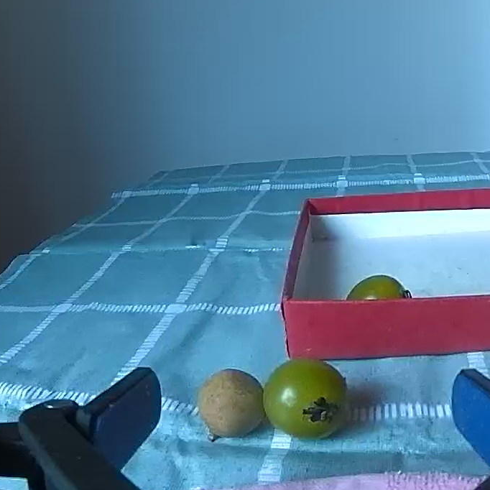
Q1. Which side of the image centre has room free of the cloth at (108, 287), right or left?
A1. right

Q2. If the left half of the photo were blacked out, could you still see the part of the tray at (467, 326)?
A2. yes

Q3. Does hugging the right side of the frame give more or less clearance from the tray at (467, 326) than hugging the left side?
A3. less

